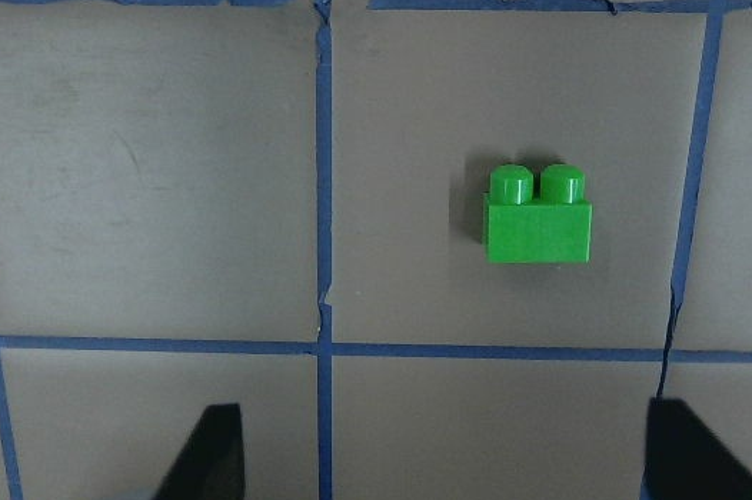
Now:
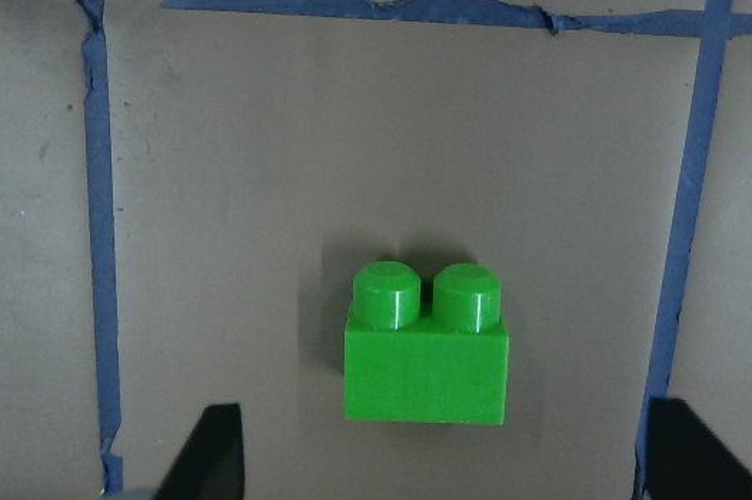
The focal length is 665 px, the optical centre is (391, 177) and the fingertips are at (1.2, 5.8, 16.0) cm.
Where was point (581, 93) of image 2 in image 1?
[631, 51]
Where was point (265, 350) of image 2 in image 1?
[427, 228]
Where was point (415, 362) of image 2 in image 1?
[533, 223]
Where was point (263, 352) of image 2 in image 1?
[426, 229]
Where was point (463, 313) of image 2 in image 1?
[562, 191]
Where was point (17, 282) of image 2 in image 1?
[267, 190]
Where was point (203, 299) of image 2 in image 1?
[387, 195]
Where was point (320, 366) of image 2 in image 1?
[463, 236]
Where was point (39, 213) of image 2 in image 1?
[283, 144]
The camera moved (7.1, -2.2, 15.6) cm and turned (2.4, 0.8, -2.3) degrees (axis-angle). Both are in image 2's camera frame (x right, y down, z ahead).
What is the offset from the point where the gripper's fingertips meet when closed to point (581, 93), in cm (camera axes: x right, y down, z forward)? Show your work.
In image 1: (631, 51)
Lens distortion: small
With the camera's turn undone = (631, 51) rotated by (-2.4, -0.8, 2.3) degrees = (623, 90)
Shift in x = 623 - 581 = 42 px
Pixels from centre = 623 - 391 = 232 px
Depth = (focal length * move right - pixels from centre * move ahead) / shift = (665 * 7.1 - 232 * 15.6) / 42 = (4721.5 - 3619.2) / 42 = 1102.3 / 42 = 26.2 cm
Right of the camera = (x - centre x) * depth / focal length = (581 - 391) * 26.2 / 665 = 7.5 cm
Down from the camera = (y - centre y) * depth / focal length = (93 - 177) * 26.2 / 665 = -3.3 cm
Offset = (right, down, depth) - fingertips = (7.5, -3.3, 26.2) - (1.2, 5.8, 16.0) = (6.3, -9.1, 10.2) cm
Would the fingertips close on that exact spot? no
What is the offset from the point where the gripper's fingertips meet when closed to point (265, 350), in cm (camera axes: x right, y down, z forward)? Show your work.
In image 1: (427, 228)
Lens distortion: small
With the camera's turn undone = (427, 228) rotated by (-2.4, -0.8, 2.3) degrees = (415, 257)
Shift in x = 415 - 265 = 150 px
Pixels from centre = 415 - 391 = 24 px
Depth = (focal length * move right - pixels from centre * move ahead) / shift = (665 * 7.1 - 24 * 15.6) / 150 = (4721.5 - 374.4) / 150 = 4347.1 / 150 = 29.0 cm
Right of the camera = (x - centre x) * depth / focal length = (265 - 391) * 29.0 / 665 = -5.5 cm
Down from the camera = (y - centre y) * depth / focal length = (350 - 177) * 29.0 / 665 = 7.5 cm
Offset = (right, down, depth) - fingertips = (-5.5, 7.5, 29.0) - (1.2, 5.8, 16.0) = (-6.7, 1.7, 13.0) cm
Would the fingertips close on that exact spot? no
